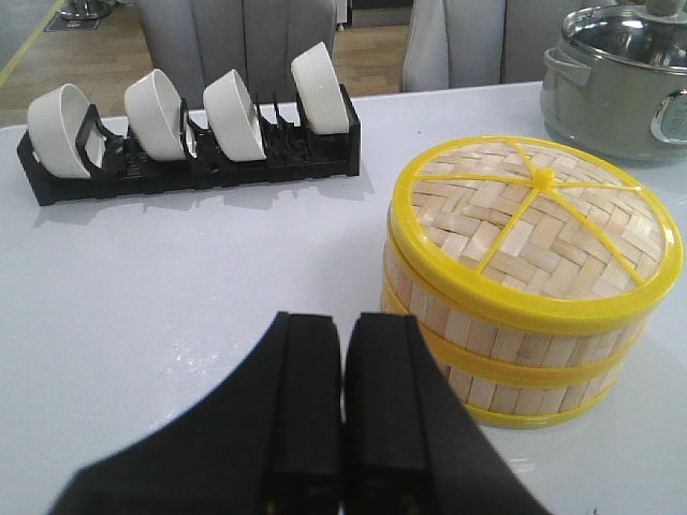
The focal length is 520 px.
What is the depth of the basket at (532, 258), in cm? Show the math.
Physical span: about 20.3 cm
Edges: (391, 200), (632, 344)
Span in the image = sqrt((632 - 391)^2 + (344 - 200)^2) = 281 px
Depth = focal length * physical span / span in the image = 520 * 20.3 / 281 = 37.6 cm
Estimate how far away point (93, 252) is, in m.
0.588
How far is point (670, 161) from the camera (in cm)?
74.4
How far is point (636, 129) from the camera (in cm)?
68.2
